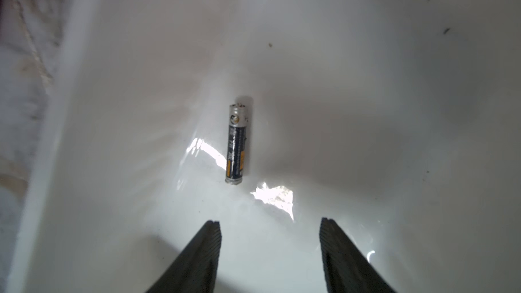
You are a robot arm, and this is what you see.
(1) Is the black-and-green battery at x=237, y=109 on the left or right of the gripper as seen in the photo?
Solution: left
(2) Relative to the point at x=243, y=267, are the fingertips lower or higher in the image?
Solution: higher
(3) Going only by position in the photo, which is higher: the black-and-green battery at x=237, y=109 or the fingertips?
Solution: the black-and-green battery at x=237, y=109
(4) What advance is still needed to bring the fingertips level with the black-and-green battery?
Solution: approx. 1.4 inches
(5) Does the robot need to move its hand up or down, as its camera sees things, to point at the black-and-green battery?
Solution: up
